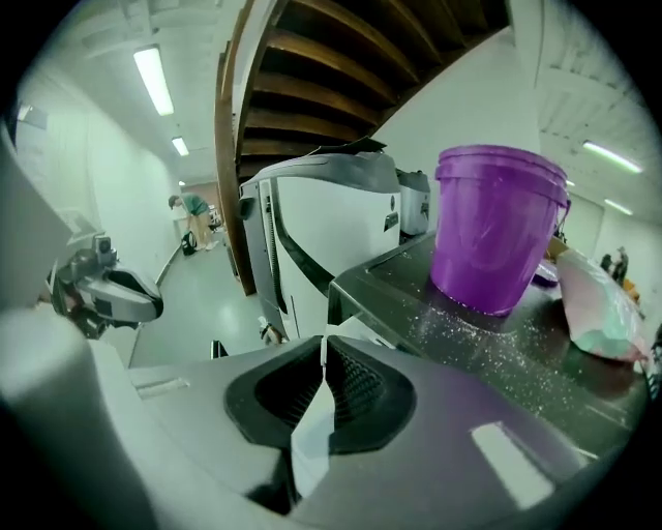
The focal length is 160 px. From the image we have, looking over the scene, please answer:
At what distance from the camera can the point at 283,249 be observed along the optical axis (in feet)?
1.703

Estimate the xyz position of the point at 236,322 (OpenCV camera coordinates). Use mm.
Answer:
(-819, 539, 1210)

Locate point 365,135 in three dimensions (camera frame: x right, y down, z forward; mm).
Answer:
(368, -1277, 1306)

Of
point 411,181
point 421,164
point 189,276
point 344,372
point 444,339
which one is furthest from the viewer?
point 189,276

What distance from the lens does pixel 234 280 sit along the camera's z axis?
1.820 m

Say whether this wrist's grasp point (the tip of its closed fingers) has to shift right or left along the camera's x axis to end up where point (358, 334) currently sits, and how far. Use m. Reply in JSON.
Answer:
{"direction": "right", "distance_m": 0.043}

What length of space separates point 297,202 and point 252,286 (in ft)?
4.536

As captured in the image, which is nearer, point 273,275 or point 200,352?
point 273,275

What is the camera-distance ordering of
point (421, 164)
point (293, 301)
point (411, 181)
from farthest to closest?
point (421, 164) > point (411, 181) > point (293, 301)

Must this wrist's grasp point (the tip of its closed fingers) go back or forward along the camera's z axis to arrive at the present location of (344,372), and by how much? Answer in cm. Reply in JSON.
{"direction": "back", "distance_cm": 2.4}

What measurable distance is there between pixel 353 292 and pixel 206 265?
2922mm

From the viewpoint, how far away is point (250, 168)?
125.0cm

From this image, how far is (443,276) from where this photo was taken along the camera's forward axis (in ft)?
0.565

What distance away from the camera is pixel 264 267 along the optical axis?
66.5cm

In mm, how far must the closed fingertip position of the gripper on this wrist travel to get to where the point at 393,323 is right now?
75

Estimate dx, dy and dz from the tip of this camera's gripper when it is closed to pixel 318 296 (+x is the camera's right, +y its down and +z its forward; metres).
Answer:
(-0.030, 0.062, 0.395)

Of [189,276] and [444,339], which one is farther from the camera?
[189,276]

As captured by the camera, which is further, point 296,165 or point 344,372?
point 296,165

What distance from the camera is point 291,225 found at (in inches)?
18.62

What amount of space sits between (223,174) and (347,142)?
120.4 centimetres

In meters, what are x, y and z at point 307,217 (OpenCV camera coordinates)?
(-0.062, -0.125, 0.437)

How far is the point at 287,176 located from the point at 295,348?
46.0cm

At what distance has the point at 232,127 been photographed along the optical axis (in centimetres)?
88.9

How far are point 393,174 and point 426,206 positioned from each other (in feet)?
2.178

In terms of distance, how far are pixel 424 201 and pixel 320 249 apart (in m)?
0.911

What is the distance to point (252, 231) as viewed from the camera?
63.8cm

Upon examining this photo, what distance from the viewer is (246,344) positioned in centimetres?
101.8
